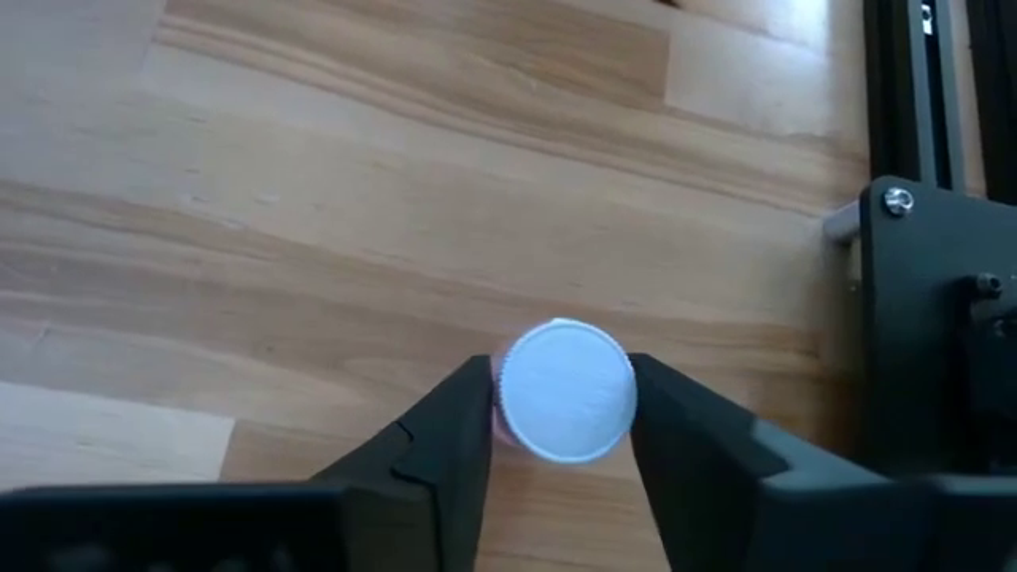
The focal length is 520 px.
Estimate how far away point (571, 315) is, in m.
0.171
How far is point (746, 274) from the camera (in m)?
0.190
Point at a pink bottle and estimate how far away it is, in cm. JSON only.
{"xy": [564, 391], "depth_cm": 9.5}
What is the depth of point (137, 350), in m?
0.140
